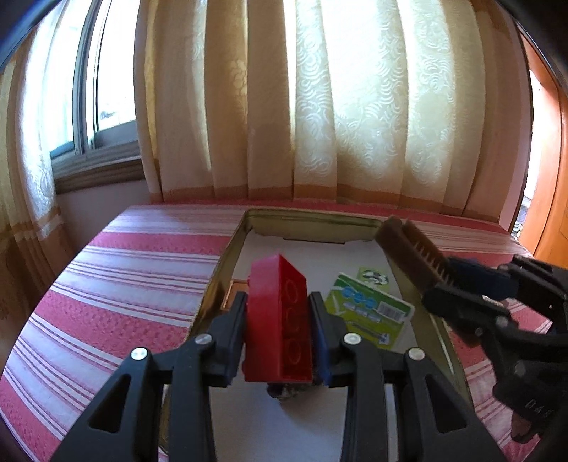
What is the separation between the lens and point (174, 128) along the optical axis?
0.34 m

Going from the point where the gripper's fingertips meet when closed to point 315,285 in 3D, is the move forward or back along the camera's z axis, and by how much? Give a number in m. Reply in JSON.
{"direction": "forward", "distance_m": 0.101}

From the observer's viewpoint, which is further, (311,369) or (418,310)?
(418,310)

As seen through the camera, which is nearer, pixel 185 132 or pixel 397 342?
pixel 397 342

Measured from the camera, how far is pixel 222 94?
31.3 cm

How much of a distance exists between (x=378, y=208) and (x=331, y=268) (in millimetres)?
271

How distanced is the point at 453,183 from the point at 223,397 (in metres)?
0.65

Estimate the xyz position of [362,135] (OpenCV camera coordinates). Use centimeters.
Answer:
(17.3, -21.9, 38.0)

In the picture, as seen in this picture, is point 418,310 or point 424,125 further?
point 424,125

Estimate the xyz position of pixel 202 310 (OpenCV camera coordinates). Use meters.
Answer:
(-0.055, 0.049, 0.149)

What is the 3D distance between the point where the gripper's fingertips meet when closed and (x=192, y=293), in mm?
134

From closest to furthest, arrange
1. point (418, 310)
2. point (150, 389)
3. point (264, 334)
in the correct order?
1. point (150, 389)
2. point (264, 334)
3. point (418, 310)

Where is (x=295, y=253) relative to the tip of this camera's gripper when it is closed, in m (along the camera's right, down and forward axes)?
(0.023, -0.022, 0.154)

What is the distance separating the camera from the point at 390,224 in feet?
0.35

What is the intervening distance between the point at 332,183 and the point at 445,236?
27.4 cm

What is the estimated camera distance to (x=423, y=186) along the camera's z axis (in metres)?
0.43

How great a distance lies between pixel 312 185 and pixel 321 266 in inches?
8.66

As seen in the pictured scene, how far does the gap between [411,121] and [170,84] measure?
0.50 meters

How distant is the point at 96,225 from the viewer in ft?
1.64

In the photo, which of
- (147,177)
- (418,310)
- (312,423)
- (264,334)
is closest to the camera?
(264,334)

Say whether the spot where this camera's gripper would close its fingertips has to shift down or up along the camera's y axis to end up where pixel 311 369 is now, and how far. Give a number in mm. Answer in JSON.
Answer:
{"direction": "down", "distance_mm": 26}

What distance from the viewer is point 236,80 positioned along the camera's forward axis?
302 mm

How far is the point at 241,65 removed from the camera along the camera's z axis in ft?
0.94

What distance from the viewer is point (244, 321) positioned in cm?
9.5

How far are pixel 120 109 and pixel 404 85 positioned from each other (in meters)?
1.62

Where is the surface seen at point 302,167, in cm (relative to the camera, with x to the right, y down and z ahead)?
(4.7, -14.7, 40.3)

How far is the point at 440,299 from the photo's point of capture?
0.09 m
